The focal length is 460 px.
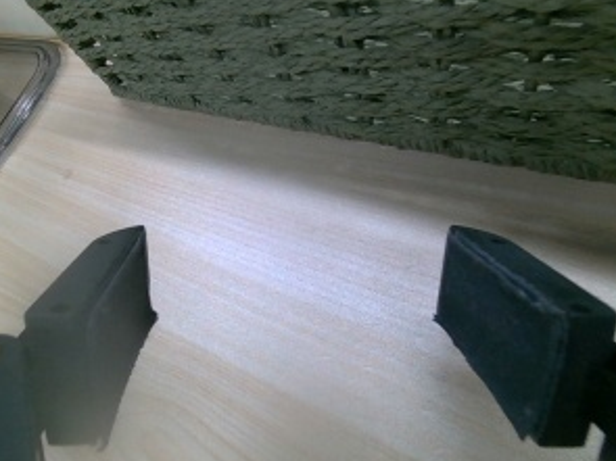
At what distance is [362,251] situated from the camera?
15.1cm

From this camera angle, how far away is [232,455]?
136 millimetres

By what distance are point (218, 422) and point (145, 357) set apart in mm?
38

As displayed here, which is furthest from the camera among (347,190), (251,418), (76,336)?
(347,190)

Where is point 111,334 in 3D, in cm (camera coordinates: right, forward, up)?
(-3.3, 7.3, -1.8)

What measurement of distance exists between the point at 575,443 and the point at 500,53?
0.08 metres

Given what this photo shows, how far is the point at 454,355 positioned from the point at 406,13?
0.297ft

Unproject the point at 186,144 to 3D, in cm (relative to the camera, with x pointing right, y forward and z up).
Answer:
(-5.4, 19.6, 3.8)

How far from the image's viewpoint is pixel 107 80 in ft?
0.70

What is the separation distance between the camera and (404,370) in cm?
13.3

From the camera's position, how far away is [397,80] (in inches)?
5.24

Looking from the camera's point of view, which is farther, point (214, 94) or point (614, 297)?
point (214, 94)

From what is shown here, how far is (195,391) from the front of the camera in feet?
0.49

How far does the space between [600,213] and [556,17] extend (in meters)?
0.06

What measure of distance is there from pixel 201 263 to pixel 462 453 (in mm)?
102

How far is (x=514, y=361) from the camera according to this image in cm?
7.8

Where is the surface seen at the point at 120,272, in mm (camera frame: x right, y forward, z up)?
(-33, 78, -7)

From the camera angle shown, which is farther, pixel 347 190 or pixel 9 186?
pixel 9 186

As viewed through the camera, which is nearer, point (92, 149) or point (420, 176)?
point (420, 176)

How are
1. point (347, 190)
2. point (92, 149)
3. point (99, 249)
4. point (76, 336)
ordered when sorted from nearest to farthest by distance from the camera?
point (76, 336) → point (99, 249) → point (347, 190) → point (92, 149)

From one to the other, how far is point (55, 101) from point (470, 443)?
258 millimetres

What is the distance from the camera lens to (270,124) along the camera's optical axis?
18.4cm

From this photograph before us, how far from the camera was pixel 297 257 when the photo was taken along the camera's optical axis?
0.16 meters
